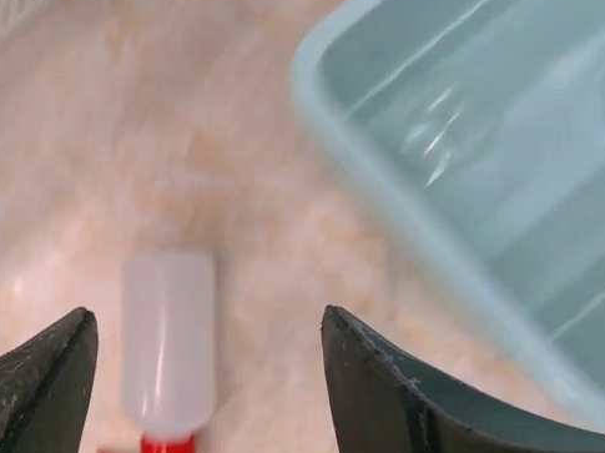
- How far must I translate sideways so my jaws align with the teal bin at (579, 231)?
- About 0.236 meters to the right.
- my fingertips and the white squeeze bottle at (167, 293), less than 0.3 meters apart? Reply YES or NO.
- YES.
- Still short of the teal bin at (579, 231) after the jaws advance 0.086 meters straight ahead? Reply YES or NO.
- YES.
